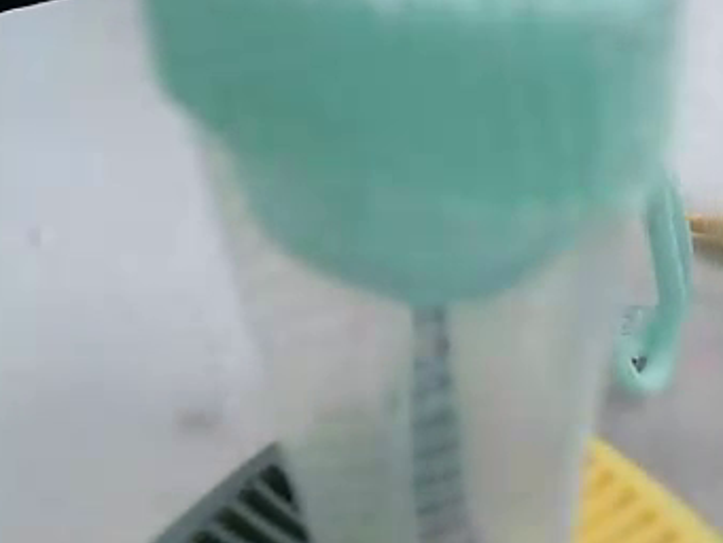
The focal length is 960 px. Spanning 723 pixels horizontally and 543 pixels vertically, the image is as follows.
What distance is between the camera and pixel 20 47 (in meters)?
0.467

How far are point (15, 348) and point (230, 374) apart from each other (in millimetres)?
78

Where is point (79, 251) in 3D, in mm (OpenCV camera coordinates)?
(-103, -8, 368)

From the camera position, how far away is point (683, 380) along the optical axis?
0.928 feet

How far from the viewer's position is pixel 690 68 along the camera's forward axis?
0.377 metres

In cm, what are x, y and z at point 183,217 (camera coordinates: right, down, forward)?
(-6.6, -2.1, 37.0)

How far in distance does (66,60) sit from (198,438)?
0.743 ft

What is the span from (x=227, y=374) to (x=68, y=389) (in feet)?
0.170

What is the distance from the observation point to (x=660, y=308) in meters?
0.294

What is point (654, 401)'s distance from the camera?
0.918 feet

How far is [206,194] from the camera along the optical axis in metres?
0.377

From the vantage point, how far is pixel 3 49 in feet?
1.534

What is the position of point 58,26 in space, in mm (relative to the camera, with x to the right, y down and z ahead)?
(-143, -117, 474)

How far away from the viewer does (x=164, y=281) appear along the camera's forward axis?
35.1 centimetres

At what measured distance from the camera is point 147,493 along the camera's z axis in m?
0.295
